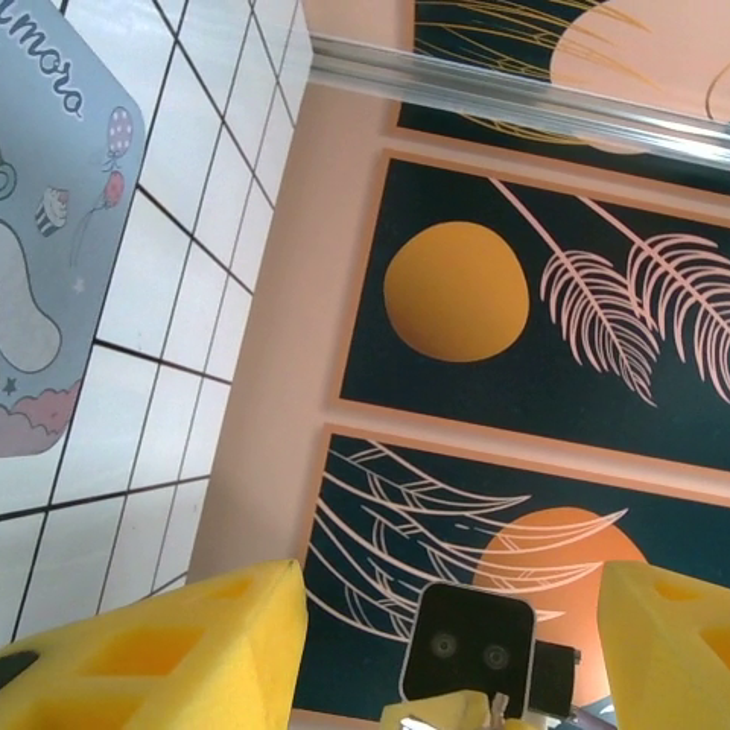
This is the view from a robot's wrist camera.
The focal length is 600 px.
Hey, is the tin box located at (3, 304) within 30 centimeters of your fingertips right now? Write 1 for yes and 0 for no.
1
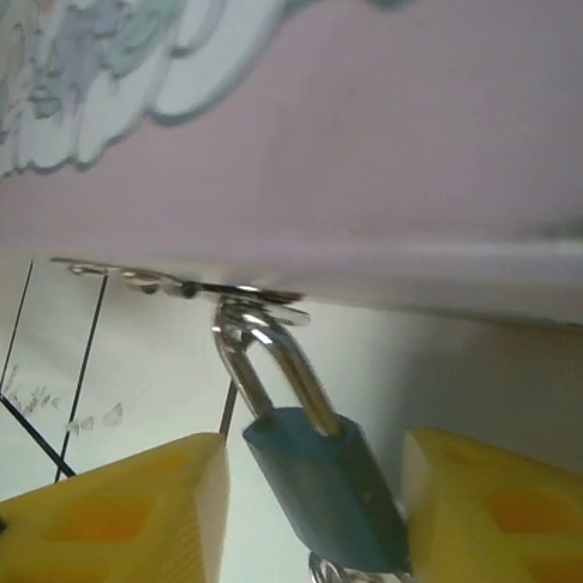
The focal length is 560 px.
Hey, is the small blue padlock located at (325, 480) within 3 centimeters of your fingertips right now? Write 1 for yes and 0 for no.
1
